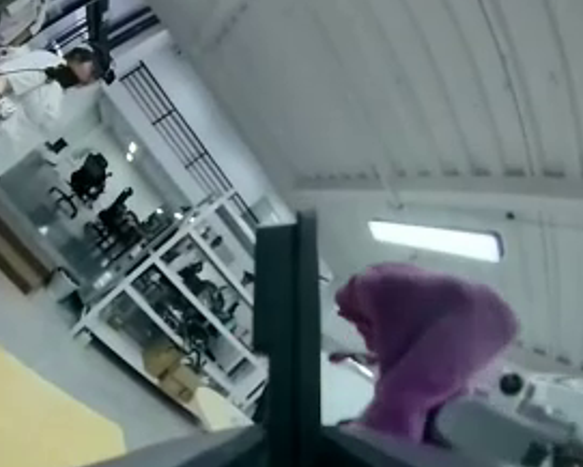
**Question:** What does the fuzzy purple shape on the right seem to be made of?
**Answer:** It seems to be made of soft fabric.

**Question:** Could you check if the point @ x=285, y=381 is closer to the camera than 4 cm?
**Answer:** no

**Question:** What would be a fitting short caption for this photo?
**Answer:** Tilted view of a busy workshop

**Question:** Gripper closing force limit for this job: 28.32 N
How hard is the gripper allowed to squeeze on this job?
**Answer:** The gripper may close with a force of up to 28.32 N.

**Question:** If you stretched a string from the point @ x=285, y=381 straight to the surface at x=362, y=255, how long would it be? Tell me briefly.
**Answer:** Approximately 391 cm.

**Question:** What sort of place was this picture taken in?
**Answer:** It looks like an indoor workshop or lab with a pale ridged ceiling.

**Question:** Check which of the surface at x=362, y=227 and the surface at x=175, y=375 is farther from the camera. Tell me briefly.
**Answer:** The surface at x=362, y=227 is the more distant one.

**Question:** distance between the surface at x=128, y=412 and the surface at x=246, y=181? Tell me briefly.
**Answer:** That's roughly 524 cm.

